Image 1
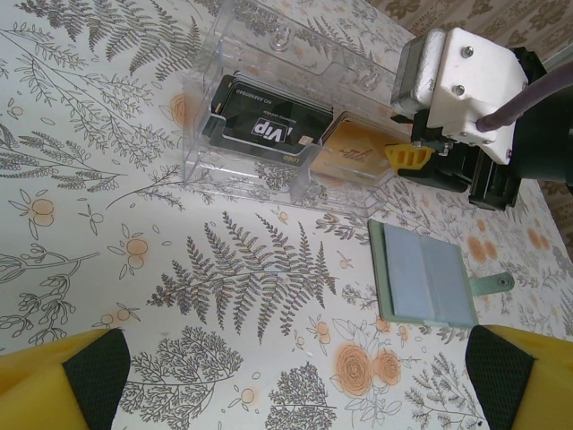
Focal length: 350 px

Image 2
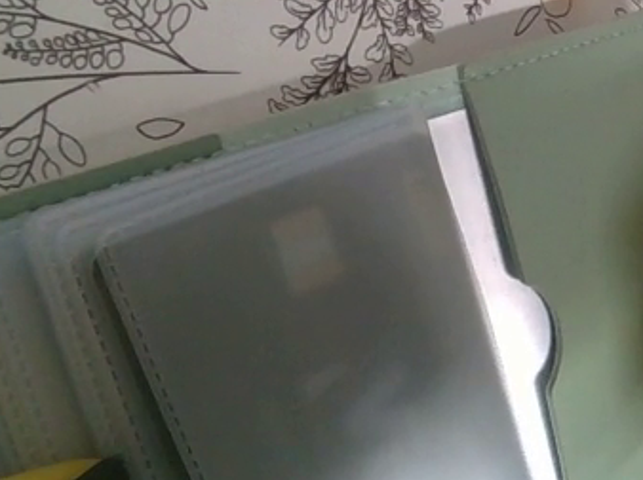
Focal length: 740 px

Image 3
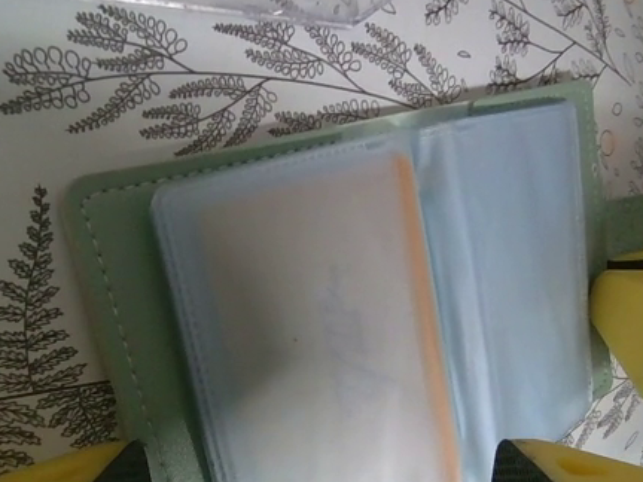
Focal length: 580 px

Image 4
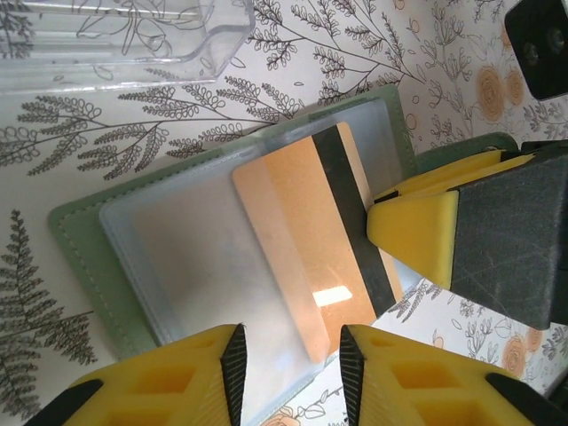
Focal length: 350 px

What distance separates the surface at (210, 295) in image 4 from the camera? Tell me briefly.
Around 11.7 cm.

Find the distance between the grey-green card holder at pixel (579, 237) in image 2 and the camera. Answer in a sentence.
It's about 14.2 cm away.

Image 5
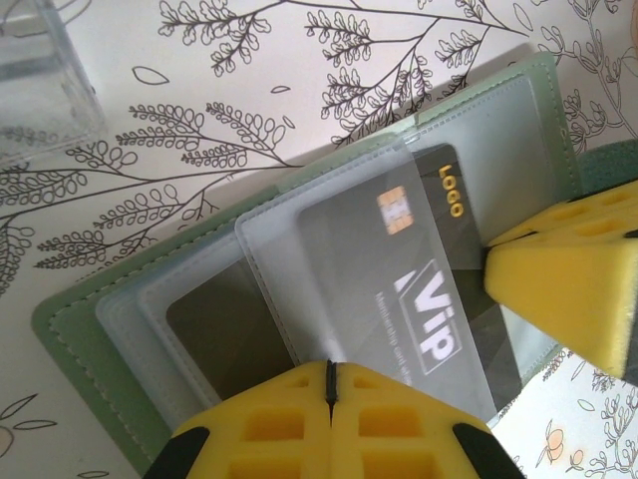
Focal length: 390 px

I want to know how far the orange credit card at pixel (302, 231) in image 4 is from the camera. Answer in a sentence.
That's 13.3 cm.

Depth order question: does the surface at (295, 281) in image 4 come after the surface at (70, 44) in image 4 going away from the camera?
yep

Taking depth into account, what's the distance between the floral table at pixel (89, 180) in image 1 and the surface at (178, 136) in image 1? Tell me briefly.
Approximately 7.8 cm.

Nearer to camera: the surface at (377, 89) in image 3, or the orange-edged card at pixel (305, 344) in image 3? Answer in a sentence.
The orange-edged card at pixel (305, 344) in image 3 is in front.

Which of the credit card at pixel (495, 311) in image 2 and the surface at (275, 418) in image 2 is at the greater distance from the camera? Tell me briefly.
Probably the credit card at pixel (495, 311) in image 2.

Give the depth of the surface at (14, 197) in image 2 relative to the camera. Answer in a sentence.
Its depth is about 10.5 cm.

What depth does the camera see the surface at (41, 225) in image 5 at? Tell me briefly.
Approximately 7.7 cm.

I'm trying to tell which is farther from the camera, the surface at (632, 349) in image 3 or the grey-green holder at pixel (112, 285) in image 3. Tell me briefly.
Looks like the surface at (632, 349) in image 3.

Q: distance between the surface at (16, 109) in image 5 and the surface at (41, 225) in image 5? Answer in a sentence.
I'd say 2.2 cm.

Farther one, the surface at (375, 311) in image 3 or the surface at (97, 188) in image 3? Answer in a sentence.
The surface at (375, 311) in image 3 is the farther one.

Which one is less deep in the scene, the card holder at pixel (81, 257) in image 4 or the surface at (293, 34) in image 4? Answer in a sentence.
The card holder at pixel (81, 257) in image 4 is closer.

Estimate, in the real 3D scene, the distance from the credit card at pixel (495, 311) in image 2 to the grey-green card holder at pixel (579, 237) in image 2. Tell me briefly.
Around 2.4 cm, point to point.

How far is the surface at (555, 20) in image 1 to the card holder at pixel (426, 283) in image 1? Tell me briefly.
Straight line: 71.5 cm.

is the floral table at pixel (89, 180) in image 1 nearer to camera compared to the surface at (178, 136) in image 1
yep

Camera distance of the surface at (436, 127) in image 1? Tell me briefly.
Looks like 18.6 cm.

